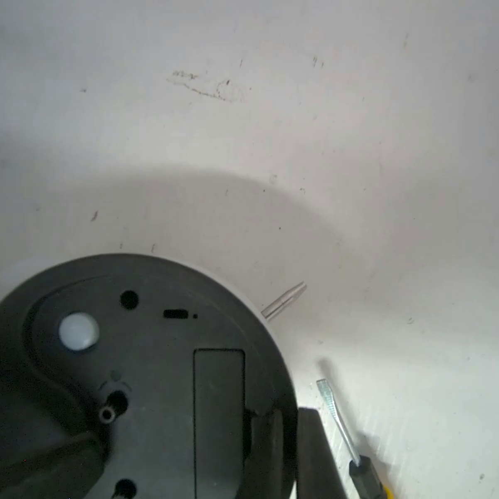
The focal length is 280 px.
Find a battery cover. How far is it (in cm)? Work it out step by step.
Pixel: (218, 410)
Edge pixels: (193, 424), (243, 424)
Span in pixels = 243 - 193 = 50 px
True span ~ 1.7 cm
Distance from the camera = focal length * true span / span in pixels = 280 * 1.7 / 50 = 9.5 cm
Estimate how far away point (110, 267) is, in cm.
9.3
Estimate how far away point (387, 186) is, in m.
0.132
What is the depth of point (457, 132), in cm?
13.0
